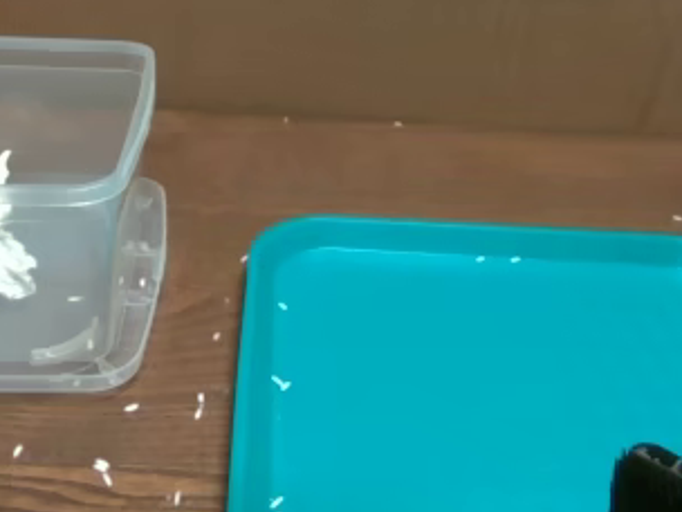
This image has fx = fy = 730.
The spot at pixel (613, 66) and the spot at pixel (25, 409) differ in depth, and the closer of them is the spot at pixel (25, 409).
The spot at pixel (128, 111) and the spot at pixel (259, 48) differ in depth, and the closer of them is the spot at pixel (128, 111).
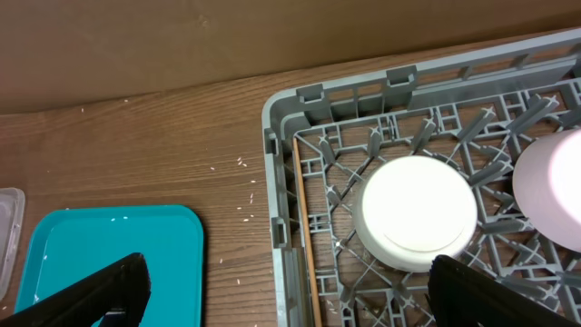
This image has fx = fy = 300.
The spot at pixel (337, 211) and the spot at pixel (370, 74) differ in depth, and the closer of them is the spot at pixel (370, 74).
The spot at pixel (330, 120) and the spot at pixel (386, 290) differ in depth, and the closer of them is the spot at pixel (386, 290).
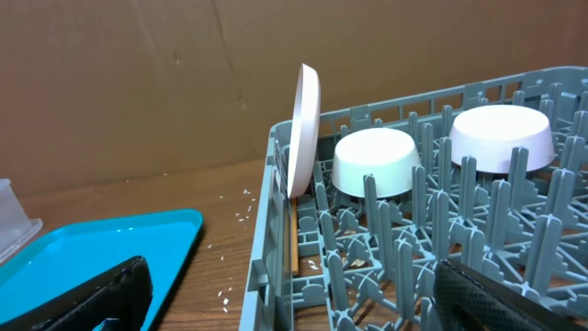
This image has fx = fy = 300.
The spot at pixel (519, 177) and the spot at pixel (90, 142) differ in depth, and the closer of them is the spot at pixel (519, 177).
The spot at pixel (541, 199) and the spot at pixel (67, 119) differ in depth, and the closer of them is the spot at pixel (541, 199).
